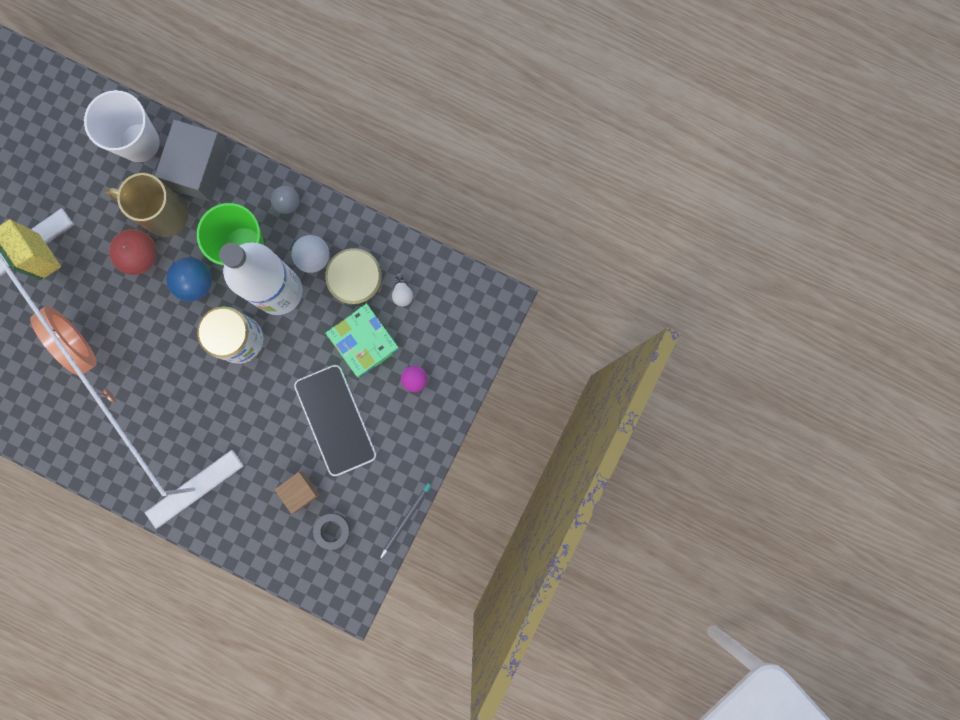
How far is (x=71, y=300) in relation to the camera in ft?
5.242

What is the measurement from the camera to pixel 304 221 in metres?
1.608

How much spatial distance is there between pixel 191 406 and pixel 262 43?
124.9cm

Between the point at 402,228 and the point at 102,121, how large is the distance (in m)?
0.474

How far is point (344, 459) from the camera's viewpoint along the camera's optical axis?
1.570 meters

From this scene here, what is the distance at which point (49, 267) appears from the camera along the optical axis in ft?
5.023

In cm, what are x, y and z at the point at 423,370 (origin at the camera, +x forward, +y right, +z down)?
(156.3, -8.5, 1.6)

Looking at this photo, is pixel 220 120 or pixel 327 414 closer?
pixel 327 414

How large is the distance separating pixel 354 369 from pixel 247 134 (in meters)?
1.145

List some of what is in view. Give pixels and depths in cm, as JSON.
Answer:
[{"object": "can", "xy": [354, 277], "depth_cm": 156.6}, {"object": "bulb", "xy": [401, 292], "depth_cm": 156.7}]

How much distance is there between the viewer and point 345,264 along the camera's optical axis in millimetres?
1567

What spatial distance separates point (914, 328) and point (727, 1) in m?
0.906

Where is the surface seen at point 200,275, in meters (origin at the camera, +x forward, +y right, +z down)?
(1.543, -0.416, -0.126)

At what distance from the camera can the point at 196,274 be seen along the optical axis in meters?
1.540

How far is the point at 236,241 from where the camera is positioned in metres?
1.602

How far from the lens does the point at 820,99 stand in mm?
2498

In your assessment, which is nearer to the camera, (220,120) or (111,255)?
(111,255)

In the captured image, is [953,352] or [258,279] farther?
[953,352]
